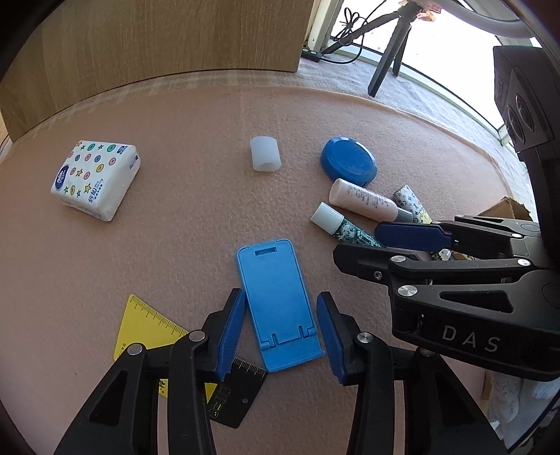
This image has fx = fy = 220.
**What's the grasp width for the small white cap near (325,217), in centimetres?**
1.9 centimetres.

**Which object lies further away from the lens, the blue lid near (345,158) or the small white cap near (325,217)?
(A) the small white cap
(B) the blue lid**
(B) the blue lid

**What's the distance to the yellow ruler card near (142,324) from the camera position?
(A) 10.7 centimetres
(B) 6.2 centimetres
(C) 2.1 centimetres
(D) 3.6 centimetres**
(A) 10.7 centimetres

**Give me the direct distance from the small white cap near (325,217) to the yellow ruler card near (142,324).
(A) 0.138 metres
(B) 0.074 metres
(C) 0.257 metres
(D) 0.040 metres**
(A) 0.138 metres

